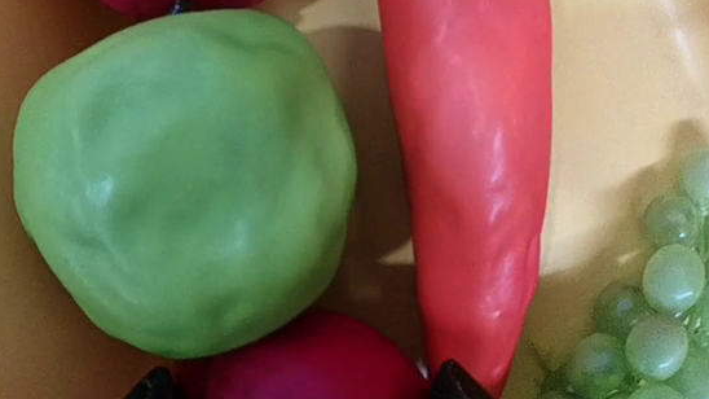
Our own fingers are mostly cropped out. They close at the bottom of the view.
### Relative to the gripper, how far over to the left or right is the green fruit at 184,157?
That's 1.9 centimeters to the left.

